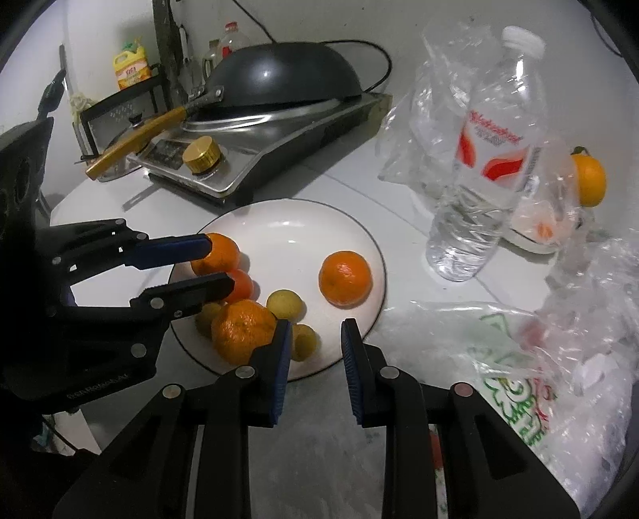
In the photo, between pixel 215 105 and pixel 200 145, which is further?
pixel 215 105

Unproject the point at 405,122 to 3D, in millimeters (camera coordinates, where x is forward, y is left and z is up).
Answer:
(248, -106, 165)

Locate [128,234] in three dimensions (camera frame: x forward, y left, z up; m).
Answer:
(0.122, 0.119, 0.016)

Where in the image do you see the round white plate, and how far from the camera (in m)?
(279, 227), 0.242 m

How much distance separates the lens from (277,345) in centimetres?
9.7

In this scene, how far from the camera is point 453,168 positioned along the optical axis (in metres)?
0.16

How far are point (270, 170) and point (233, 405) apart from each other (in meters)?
0.27

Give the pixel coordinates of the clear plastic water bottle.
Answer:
[483, 167]

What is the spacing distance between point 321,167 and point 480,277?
261 mm

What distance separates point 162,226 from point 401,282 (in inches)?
11.57

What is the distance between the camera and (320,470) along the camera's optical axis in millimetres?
114

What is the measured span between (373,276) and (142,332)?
15.6cm

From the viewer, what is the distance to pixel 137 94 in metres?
0.57

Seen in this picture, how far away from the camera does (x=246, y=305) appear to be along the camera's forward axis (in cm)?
14.9

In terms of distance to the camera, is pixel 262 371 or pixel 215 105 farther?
pixel 215 105

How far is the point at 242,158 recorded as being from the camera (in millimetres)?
223

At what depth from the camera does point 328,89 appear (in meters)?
0.31

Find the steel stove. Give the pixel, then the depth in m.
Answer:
(255, 151), 0.227 m

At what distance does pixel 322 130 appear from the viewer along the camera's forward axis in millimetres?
316

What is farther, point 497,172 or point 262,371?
point 497,172
